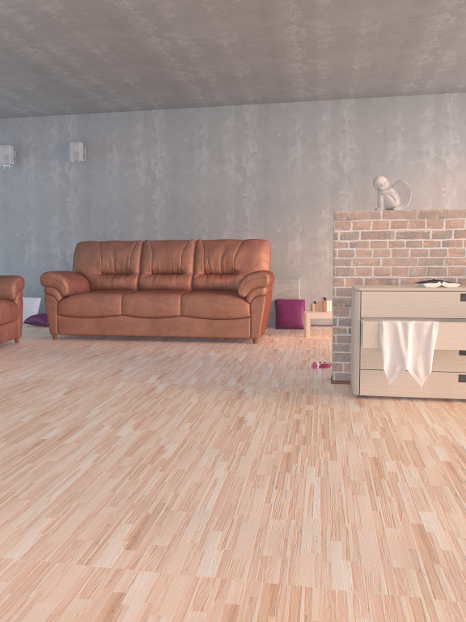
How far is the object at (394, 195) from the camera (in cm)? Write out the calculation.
Edges: (374, 188), (410, 188)
True size ≈ 22.2 cm
Size in the image = 410 - 374 = 36 px
Focal length ≈ 720 px
Distance = focal length × true size / size in the image = 720 × 22.2 / 36 = 444.0 cm
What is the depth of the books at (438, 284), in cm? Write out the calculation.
Edges: (416, 283), (459, 283)
True size ≈ 24.2 cm
Size in the image = 459 - 416 = 43 px
Distance = focal length × true size / size in the image = 720 × 24.2 / 43 = 405.2 cm
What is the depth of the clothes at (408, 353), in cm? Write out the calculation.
Edges: (419, 321), (419, 386)
True size ≈ 33.5 cm
Size in the image = 386 - 321 = 65 px
Distance = focal length × true size / size in the image = 720 × 33.5 / 65 = 371.1 cm
